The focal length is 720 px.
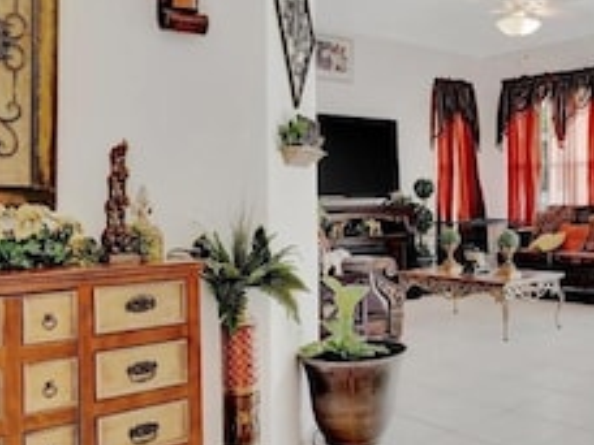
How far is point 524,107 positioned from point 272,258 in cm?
641

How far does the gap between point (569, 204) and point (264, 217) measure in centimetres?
593

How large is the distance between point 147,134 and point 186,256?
44cm

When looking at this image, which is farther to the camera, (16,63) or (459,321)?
(459,321)

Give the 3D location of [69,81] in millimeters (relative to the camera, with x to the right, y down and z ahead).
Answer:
(-693, -455, 2463)

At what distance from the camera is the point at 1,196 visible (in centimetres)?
235

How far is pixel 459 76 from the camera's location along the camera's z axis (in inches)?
340

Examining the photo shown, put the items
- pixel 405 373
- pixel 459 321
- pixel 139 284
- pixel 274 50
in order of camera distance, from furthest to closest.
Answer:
pixel 459 321, pixel 405 373, pixel 274 50, pixel 139 284

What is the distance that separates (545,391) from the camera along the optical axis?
3.85 metres

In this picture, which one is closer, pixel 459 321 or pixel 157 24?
pixel 157 24

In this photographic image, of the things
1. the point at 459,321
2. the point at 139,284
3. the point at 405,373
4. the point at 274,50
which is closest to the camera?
the point at 139,284

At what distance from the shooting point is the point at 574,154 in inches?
306

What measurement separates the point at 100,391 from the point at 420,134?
22.1ft

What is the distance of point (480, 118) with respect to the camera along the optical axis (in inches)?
344

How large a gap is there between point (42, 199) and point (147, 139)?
0.39 meters

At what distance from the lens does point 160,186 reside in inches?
103

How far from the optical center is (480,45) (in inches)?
323

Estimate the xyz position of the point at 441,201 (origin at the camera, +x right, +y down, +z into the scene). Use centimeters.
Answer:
(182, -27, 867)

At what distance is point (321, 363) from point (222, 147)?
100 cm

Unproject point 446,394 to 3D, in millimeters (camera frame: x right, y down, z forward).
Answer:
(852, 947, 3936)

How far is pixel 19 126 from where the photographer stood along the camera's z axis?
238cm

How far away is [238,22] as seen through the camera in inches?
109
